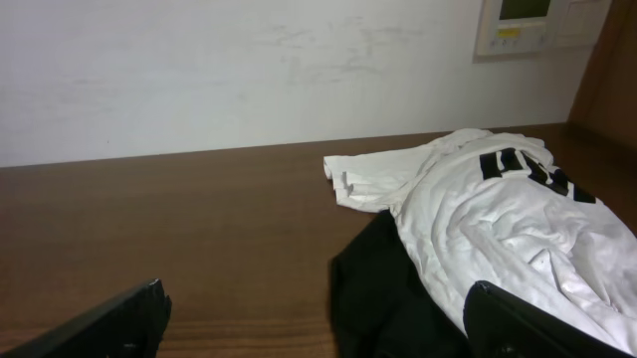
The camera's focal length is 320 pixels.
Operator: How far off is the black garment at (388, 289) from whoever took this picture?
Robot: 11.2 inches
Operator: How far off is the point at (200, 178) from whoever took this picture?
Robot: 20.6 inches
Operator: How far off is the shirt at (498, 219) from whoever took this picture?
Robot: 13.4 inches
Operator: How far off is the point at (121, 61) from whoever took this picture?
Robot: 21.0 inches
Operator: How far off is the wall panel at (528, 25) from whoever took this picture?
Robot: 21.4 inches
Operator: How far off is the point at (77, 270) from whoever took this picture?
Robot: 13.8 inches
